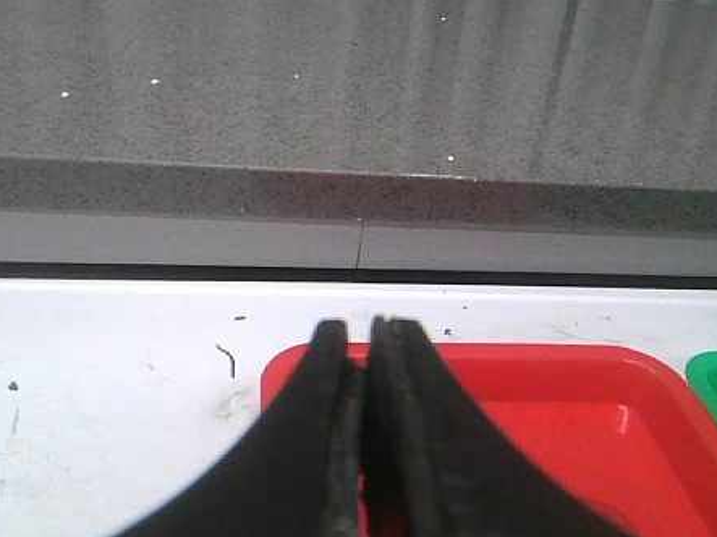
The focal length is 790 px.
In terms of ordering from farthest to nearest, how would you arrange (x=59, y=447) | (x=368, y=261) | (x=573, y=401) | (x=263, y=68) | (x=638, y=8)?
(x=638, y=8) → (x=263, y=68) → (x=368, y=261) → (x=573, y=401) → (x=59, y=447)

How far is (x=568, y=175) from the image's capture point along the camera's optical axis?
58.7cm

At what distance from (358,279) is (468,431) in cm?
53.0

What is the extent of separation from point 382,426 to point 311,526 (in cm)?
3.4

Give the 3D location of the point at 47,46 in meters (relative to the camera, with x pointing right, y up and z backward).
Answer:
(-0.276, 0.197, -0.698)

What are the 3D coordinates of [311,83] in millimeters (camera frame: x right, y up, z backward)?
(-42, 165, -695)

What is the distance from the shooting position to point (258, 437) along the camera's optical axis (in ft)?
0.29

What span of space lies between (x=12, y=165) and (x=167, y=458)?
22.5cm

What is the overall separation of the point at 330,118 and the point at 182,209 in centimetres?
14.7

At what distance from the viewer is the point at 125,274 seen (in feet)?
1.94

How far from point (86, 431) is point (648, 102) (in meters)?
0.57

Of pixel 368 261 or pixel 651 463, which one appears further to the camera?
pixel 368 261

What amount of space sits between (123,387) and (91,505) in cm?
8.7

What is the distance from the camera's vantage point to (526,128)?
2.158ft

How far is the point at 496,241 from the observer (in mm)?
612

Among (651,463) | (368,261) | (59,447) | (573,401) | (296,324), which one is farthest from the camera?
(368,261)

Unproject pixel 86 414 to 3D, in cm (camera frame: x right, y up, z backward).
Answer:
(-15.6, -8.3, -47.2)

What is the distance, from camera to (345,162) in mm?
567

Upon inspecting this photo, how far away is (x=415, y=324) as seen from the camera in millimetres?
119

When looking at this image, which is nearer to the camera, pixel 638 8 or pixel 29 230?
pixel 29 230

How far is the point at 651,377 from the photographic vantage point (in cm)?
50.5

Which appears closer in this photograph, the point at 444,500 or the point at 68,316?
the point at 444,500

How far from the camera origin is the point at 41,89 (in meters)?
0.62
